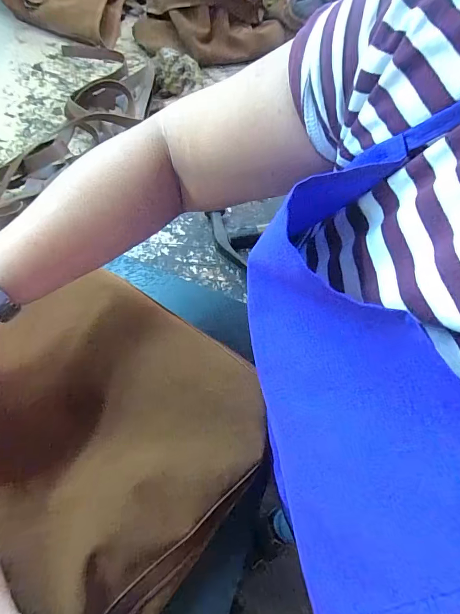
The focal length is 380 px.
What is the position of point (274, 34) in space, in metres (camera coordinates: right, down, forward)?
(0.093, -0.588, 0.787)

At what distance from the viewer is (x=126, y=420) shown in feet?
1.095

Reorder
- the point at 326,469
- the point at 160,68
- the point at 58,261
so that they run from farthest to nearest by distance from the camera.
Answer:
1. the point at 160,68
2. the point at 58,261
3. the point at 326,469

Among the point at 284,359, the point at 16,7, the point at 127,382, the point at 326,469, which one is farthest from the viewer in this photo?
the point at 16,7

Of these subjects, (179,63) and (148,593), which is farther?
(179,63)

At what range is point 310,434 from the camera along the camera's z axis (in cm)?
22.3

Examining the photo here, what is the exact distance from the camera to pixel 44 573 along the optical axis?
255 mm

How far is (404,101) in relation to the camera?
0.171 meters

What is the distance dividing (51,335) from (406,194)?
31.6cm

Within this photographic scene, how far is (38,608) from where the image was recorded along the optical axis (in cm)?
24.8

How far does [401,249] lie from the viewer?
0.579 ft

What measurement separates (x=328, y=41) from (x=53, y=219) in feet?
0.665

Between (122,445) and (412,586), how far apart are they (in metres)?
0.228

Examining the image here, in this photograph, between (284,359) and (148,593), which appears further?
(148,593)

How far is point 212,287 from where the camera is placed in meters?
0.501

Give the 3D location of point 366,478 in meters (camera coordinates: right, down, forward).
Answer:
(0.064, 0.081, 0.189)

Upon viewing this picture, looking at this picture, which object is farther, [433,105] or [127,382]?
[127,382]

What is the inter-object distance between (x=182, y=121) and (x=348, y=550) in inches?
11.08

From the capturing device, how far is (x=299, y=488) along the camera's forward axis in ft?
0.752

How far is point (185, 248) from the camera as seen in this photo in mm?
526

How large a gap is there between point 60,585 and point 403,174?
326 mm

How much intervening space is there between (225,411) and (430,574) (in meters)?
0.181

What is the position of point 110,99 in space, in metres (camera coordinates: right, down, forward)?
(-0.214, -0.370, 0.637)
